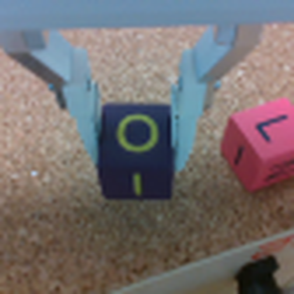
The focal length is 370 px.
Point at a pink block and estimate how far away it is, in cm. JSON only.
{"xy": [260, 145], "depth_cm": 19.1}
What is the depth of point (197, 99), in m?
0.153
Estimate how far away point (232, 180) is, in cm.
21.9
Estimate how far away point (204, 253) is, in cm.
19.6
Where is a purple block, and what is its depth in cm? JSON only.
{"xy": [138, 152], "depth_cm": 17.5}
